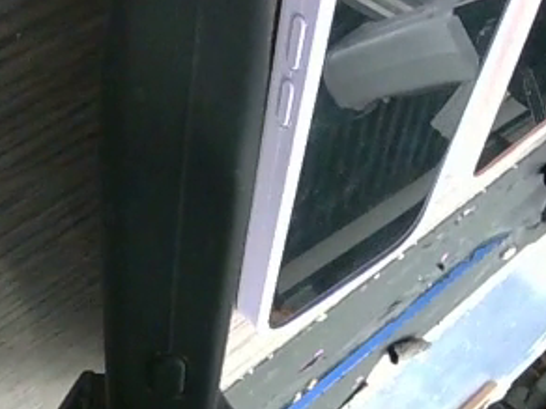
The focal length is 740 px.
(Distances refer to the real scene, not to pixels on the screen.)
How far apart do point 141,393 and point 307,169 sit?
0.100m

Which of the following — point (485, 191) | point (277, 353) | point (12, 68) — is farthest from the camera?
point (485, 191)

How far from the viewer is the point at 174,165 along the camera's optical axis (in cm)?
6.3

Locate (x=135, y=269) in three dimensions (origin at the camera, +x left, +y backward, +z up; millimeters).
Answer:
(13, -68, -6)

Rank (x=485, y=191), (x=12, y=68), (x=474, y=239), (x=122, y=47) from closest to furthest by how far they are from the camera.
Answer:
(x=122, y=47)
(x=12, y=68)
(x=485, y=191)
(x=474, y=239)

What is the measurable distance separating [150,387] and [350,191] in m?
0.125

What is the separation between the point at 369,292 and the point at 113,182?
245mm

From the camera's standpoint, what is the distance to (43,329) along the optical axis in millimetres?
151

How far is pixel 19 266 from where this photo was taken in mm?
134

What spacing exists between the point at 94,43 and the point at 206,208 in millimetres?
63

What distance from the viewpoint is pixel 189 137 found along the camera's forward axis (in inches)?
2.42

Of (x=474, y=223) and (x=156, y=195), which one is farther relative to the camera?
(x=474, y=223)

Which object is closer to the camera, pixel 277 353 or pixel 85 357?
pixel 85 357

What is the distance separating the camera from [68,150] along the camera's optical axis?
12.6cm

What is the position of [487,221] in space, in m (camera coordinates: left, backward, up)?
(-0.100, -0.366, -0.009)

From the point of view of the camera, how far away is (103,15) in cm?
11.6

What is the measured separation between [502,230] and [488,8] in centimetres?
21.8

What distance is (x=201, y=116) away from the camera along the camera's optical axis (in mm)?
61

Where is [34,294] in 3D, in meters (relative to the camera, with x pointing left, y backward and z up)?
(0.048, -0.142, -0.018)

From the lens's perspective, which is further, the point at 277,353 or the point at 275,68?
the point at 277,353

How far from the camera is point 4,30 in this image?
103 mm

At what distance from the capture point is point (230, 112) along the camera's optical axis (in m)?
0.062

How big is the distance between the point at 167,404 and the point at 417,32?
0.118m
